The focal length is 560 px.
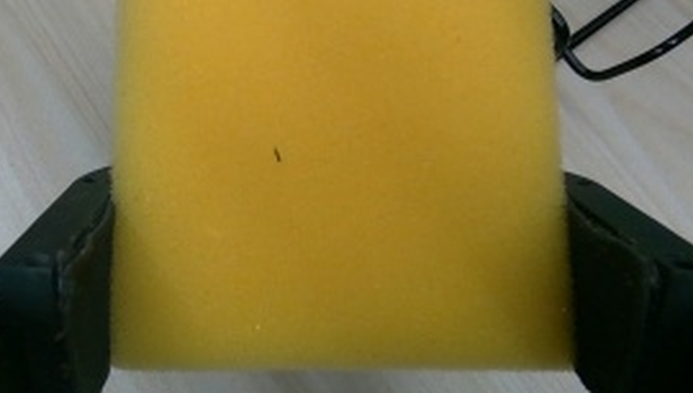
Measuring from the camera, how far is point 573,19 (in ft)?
0.759

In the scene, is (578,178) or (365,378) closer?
(578,178)

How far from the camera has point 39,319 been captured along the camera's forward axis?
6.4 cm

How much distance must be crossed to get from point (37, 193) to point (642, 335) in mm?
182

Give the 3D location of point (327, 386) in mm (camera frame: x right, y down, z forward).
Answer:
(-7, 61, 184)

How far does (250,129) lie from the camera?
3.26 inches

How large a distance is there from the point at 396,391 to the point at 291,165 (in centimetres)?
12.6

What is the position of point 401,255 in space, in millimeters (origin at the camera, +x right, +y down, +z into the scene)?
(8, 9, 85)

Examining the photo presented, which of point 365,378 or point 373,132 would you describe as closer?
point 373,132

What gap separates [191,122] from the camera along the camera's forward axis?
3.22 inches

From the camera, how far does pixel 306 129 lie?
84 millimetres

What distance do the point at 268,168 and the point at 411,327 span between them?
32 millimetres

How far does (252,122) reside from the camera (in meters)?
0.083

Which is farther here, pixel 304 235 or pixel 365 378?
pixel 365 378

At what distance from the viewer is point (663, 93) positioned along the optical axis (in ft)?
0.745

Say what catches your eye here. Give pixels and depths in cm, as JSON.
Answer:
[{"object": "sponge", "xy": [334, 101], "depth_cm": 8.4}]

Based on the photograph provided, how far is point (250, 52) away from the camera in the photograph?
0.083m
